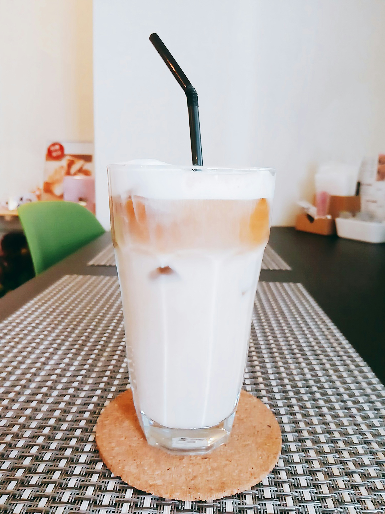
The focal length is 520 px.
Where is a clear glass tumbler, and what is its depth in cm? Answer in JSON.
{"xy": [188, 292], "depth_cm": 25.4}
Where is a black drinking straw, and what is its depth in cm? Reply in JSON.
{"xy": [189, 96], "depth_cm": 27.6}
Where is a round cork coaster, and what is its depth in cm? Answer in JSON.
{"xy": [190, 470], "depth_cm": 25.0}
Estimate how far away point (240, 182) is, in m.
0.247
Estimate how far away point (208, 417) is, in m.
0.269
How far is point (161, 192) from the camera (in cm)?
24.3
